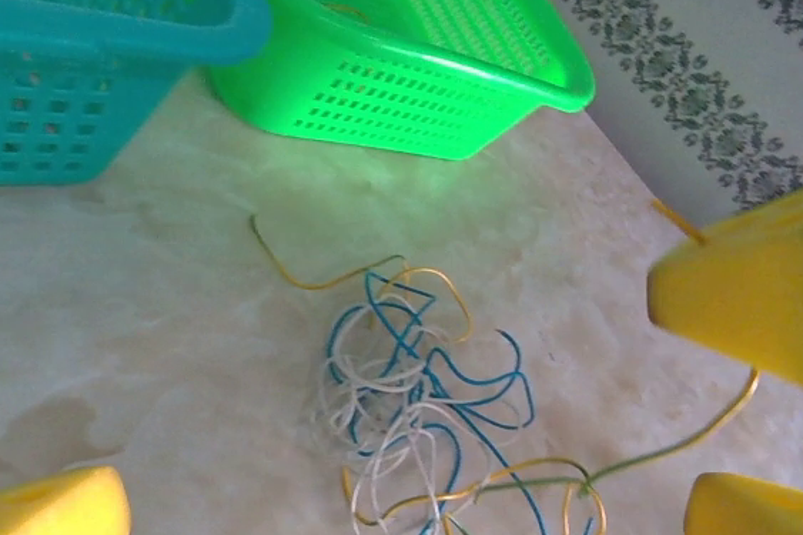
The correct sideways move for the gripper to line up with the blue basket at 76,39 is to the left.
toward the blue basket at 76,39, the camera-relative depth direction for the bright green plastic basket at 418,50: closer
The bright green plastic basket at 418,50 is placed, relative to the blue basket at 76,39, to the right in this shot.
